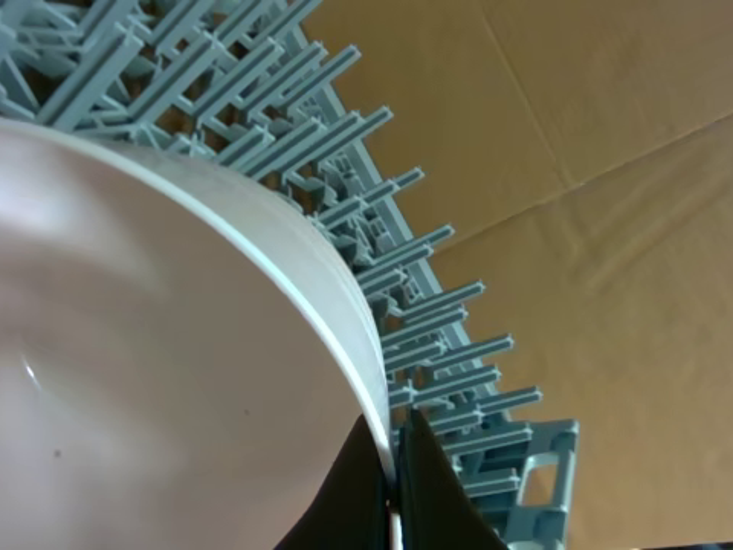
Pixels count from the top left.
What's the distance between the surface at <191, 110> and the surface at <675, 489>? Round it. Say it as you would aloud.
fifty-nine centimetres
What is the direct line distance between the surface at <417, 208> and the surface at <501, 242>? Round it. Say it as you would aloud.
ten centimetres
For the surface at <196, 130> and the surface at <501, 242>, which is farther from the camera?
the surface at <501, 242>
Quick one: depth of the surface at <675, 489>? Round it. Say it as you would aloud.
fifty-two centimetres
